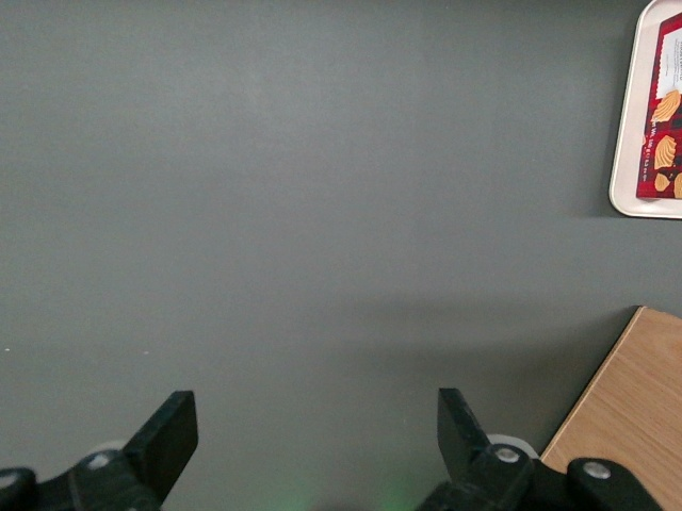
1. Is the box at column 663, row 106 nearer than 200 millimetres to the camera or not?
(a) No (b) Yes
a
2. Estimate the distance from the camera to the surface at column 432, row 117.
(a) 972 millimetres (b) 531 millimetres
b
3. Is distance camera to the surface at column 617, row 70 smaller than 340 millimetres?
(a) No (b) Yes
a
4. What's the distance to the surface at column 229, row 408 from the camera position?
(a) 1163 millimetres (b) 171 millimetres (c) 324 millimetres (d) 614 millimetres
d
5. closer to camera: the surface at column 439, row 463 or the surface at column 542, row 58?
(a) the surface at column 542, row 58 (b) the surface at column 439, row 463
a
